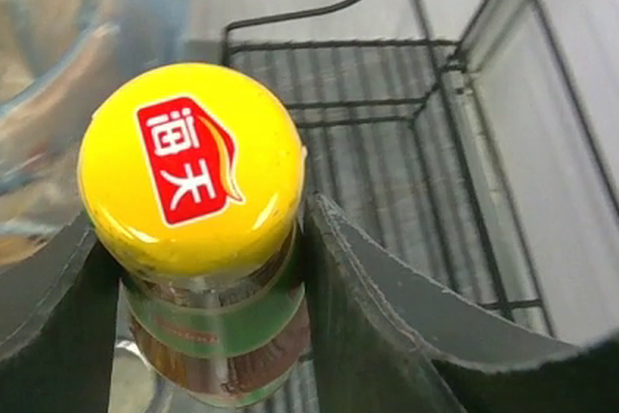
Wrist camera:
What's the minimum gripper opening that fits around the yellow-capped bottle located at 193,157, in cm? 3.0
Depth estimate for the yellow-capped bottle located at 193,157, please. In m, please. 0.100
